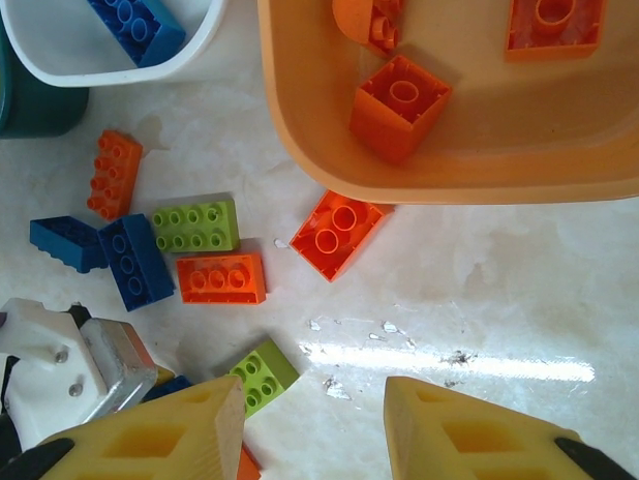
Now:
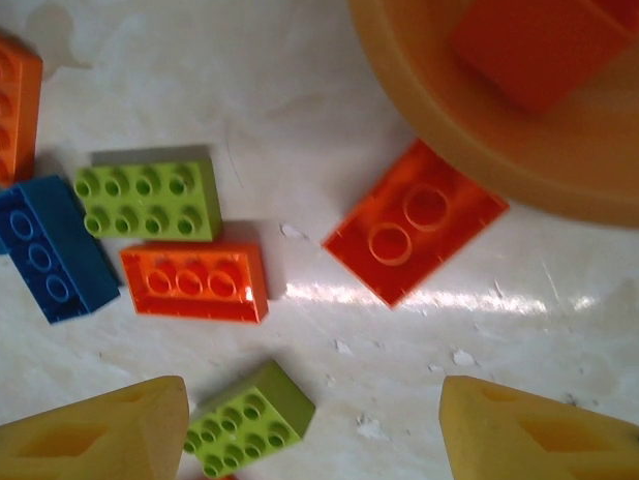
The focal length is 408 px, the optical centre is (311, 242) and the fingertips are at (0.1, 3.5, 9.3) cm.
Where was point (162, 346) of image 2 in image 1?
[198, 327]
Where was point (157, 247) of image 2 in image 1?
[198, 256]
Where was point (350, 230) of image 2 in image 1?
[304, 234]
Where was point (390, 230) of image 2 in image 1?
[326, 232]
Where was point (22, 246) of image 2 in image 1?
[117, 258]
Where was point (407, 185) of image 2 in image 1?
[333, 205]
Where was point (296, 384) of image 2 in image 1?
[285, 356]
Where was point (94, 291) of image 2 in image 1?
[158, 287]
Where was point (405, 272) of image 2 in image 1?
[336, 258]
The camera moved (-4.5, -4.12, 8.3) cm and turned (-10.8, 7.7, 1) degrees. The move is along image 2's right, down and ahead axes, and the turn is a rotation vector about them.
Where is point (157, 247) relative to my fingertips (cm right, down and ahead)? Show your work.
In image 1: (198, 256)
Lens distortion: small
Without the rotation = (198, 256) rotated by (10.8, -7.7, -1) degrees = (134, 180)
Shift in y = 180 − 247 = -67 px
Pixels from centre = 180 − 242 = -62 px
Depth = (focal length × move down − pixels from centre × move ahead) / shift = (408 × (-4.12) − (-62) × 8.3) / (-67) = (-1680.96 − (-514.6)) / (-67) = -1166.36 / (-67) = 17.4 cm
Right of the camera = (x − centre x) × depth / focal length = (157 − 311) × 17.4 / 408 = -6.6 cm
Down from the camera = (y − centre y) × depth / focal length = (247 − 242) × 17.4 / 408 = 0.2 cm
Offset = (right, down, depth) − fingertips = (-6.6, 0.2, 17.4) − (0.1, 3.5, 9.3) = (-6.7, -3.3, 8.1) cm
Would closing now pinch that exact spot? no
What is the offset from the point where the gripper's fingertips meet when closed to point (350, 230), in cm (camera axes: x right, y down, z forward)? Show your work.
In image 1: (304, 234)
Lens distortion: small
Without the rotation = (304, 234) rotated by (10.8, -7.7, -1) degrees = (247, 156)
Shift in x = 247 − 350 = -103 px
Pixels from centre = 247 − 311 = -64 px
Depth = (focal length × move right − pixels from centre × move ahead) / shift = (408 × (-4.5) − (-64) × 8.3) / (-103) = (-1836 − (-531.2)) / (-103) = -1304.8 / (-103) = 12.7 cm
Right of the camera = (x − centre x) × depth / focal length = (350 − 311) × 12.7 / 408 = 1.2 cm
Down from the camera = (y − centre y) × depth / focal length = (230 − 242) × 12.7 / 408 = -0.4 cm
Offset = (right, down, depth) − fingertips = (1.2, -0.4, 12.7) − (0.1, 3.5, 9.3) = (1.1, -3.9, 3.4) cm
Would closing now pinch that exact spot? no
